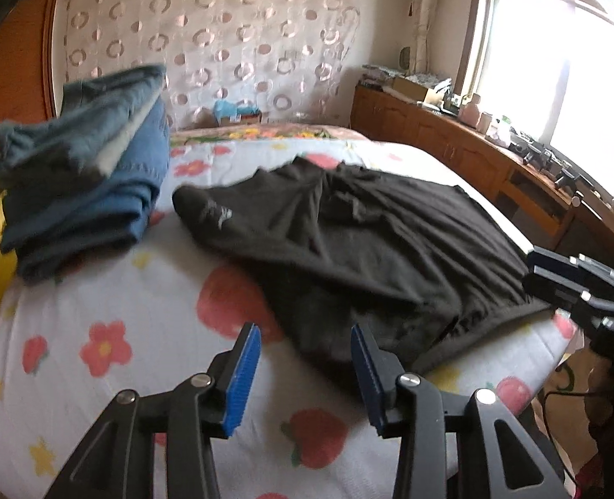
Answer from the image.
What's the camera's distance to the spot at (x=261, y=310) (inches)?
About 6.3 inches.
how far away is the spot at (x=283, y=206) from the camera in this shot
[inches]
Somewhere near 9.2 inches.
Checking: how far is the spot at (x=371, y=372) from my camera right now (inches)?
The depth is 3.1 inches.
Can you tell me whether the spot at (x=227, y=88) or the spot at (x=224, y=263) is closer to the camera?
The spot at (x=224, y=263) is nearer.
